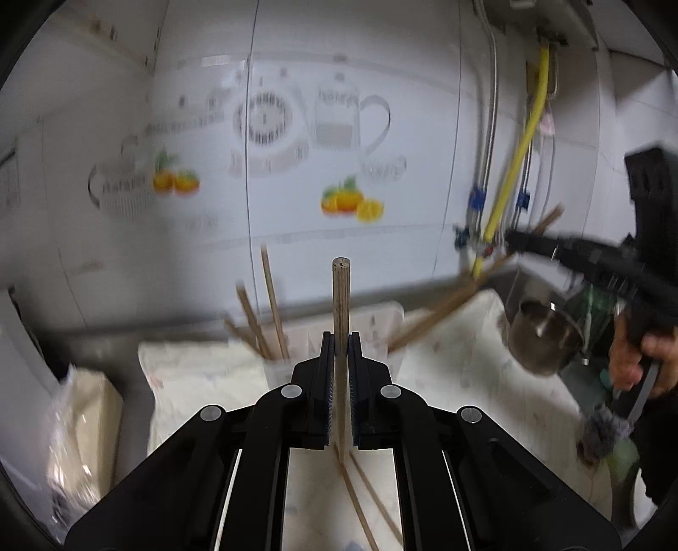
The depth of the spot at (267, 356) is 25.2 centimeters.
The depth of the spot at (382, 428) is 6.7 centimeters.
The depth of the spot at (157, 384) is 31.2 centimeters.
The depth of the spot at (506, 336) is 50.6 centimeters.
The depth of the spot at (270, 132) is 27.8 centimeters.
The depth of the spot at (302, 249) is 37.0 centimeters.
The distance between the lens and the spot at (542, 403) is 33.0 centimeters.
